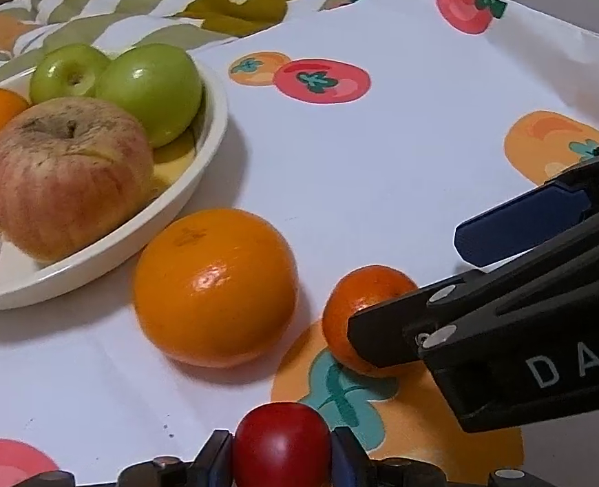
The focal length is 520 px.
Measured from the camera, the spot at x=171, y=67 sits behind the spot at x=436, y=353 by 6 inches.
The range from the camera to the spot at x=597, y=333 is 3 inches.
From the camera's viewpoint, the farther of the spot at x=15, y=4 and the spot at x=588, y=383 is the spot at x=15, y=4.
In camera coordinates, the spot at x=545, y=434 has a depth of 6 inches.
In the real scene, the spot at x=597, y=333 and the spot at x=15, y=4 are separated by 52 inches, point to point.
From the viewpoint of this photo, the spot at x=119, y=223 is 7 inches away.
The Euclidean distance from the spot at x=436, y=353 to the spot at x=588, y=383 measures 1 inch.
